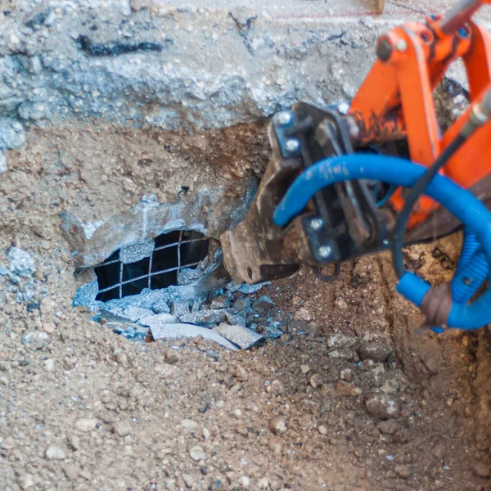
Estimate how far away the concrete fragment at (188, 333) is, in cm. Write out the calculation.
Edges: (151, 335), (235, 345)
Physical size: about 35.0 cm
Size in the image = sqrt((235 - 151)^2 + (345 - 335)^2) = 85 px
Focal length: about 510 px
Distance = focal length * physical size / size in the image = 510 * 35.0 / 85 = 210.0 cm
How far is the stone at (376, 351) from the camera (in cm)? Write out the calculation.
Edges: (356, 349), (391, 354)
Physical size: about 13.7 cm
Size in the image = sqrt((391 - 356)^2 + (354 - 349)^2) = 35 px
Distance = focal length * physical size / size in the image = 510 * 13.7 / 35 = 199.6 cm
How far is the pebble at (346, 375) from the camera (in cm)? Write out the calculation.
Edges: (339, 376), (353, 376)
Physical size: about 5.2 cm
Size in the image = 353 - 339 = 14 px
Distance = focal length * physical size / size in the image = 510 * 5.2 / 14 = 189.4 cm
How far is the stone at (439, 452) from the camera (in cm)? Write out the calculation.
Edges: (439, 443), (439, 460)
Physical size: about 5.5 cm
Size in the image = 460 - 443 = 17 px
Distance = focal length * physical size / size in the image = 510 * 5.5 / 17 = 165.0 cm
